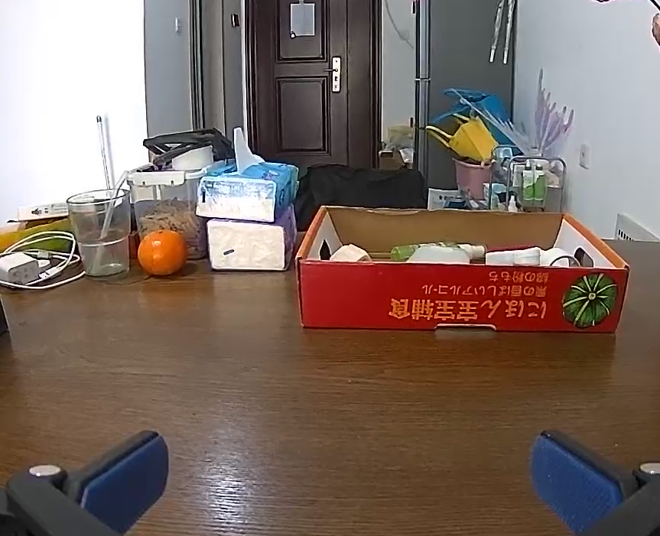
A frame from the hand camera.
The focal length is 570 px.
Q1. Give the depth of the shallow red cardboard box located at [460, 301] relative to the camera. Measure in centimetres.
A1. 53 cm

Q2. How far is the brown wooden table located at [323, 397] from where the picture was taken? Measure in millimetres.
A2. 437 mm

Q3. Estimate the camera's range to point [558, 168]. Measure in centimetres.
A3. 214 cm

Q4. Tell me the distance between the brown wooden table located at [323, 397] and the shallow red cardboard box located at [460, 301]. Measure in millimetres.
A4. 172 mm

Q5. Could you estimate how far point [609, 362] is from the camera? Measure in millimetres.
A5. 474 mm

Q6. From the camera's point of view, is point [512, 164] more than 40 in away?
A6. yes

